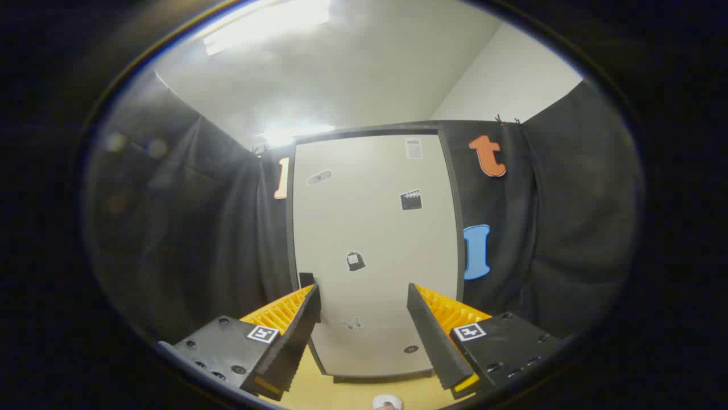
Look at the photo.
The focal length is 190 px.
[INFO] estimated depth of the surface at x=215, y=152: 0.713 m
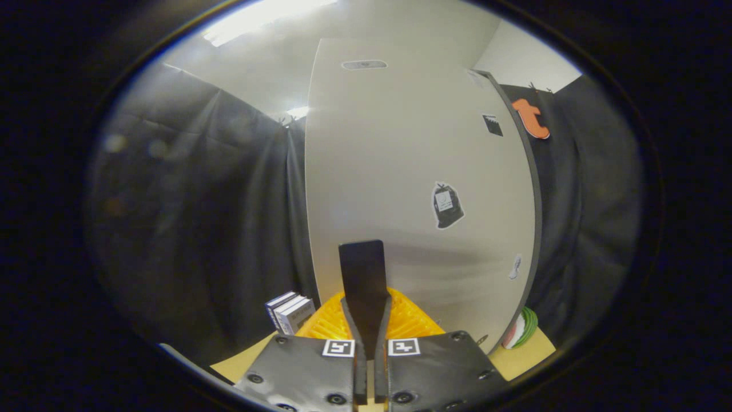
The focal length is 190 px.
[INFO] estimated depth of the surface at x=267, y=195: 0.864 m
